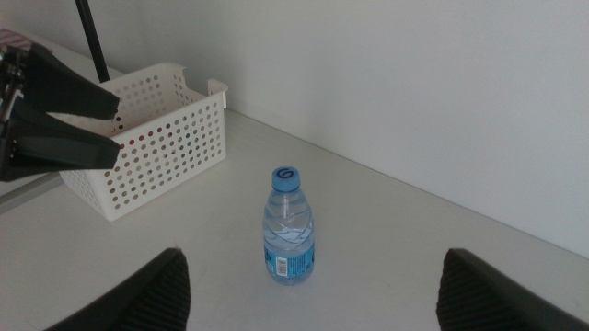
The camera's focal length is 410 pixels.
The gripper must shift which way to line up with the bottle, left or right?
left

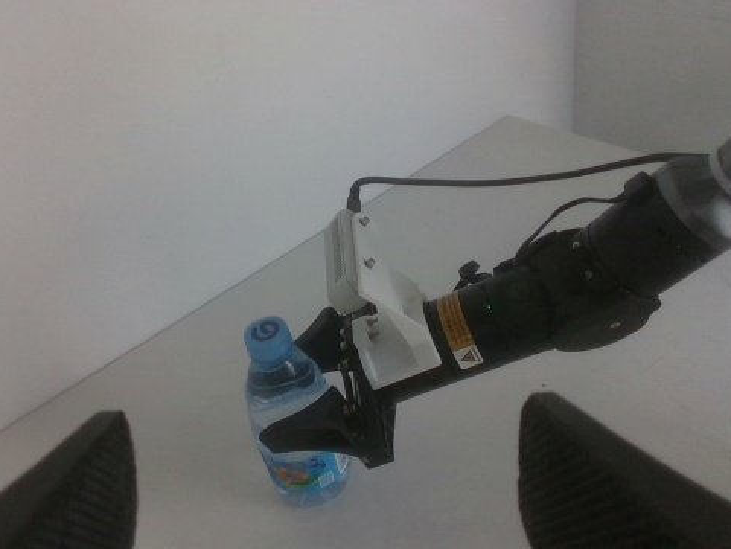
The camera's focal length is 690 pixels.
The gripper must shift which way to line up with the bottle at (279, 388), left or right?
left

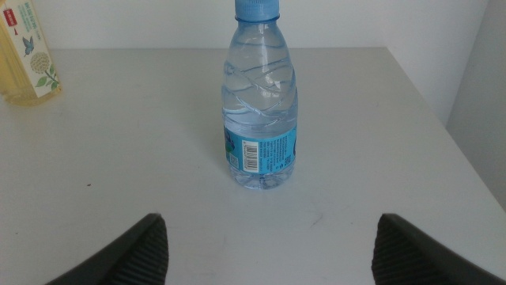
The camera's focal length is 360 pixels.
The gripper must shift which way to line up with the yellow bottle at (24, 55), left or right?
left

